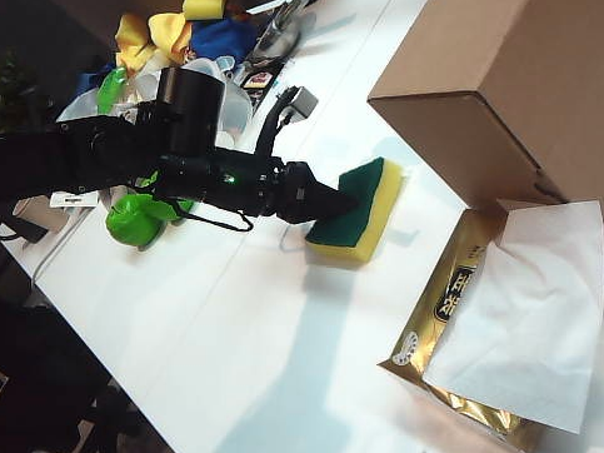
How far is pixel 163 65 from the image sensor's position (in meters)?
1.215

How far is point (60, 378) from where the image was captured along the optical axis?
177.1 cm

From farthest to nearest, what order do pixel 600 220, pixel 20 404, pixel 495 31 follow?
pixel 20 404
pixel 600 220
pixel 495 31

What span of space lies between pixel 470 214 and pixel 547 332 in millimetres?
109

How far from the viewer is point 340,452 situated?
444mm

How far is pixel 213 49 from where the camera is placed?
1.062 m

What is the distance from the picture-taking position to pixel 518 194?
361mm

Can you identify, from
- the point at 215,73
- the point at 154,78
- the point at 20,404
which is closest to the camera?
the point at 215,73

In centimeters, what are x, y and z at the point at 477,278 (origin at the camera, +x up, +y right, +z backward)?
(-3.3, 11.2, -36.5)

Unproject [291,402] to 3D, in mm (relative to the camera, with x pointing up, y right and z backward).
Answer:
(-159, -9, -511)

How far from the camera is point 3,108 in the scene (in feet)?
5.091

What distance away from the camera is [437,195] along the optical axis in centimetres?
52.9

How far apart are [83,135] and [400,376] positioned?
31.0 cm

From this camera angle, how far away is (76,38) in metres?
3.877

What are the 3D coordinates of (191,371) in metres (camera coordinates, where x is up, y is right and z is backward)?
(-0.166, -0.127, -0.649)

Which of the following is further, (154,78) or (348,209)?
(154,78)

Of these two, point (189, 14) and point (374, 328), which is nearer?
point (374, 328)

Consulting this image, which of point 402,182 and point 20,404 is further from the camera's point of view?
point 20,404

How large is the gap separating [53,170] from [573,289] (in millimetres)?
386

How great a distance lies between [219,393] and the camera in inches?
23.25

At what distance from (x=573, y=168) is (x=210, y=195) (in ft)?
1.017

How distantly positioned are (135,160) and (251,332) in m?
0.228

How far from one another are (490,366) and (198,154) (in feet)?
1.027
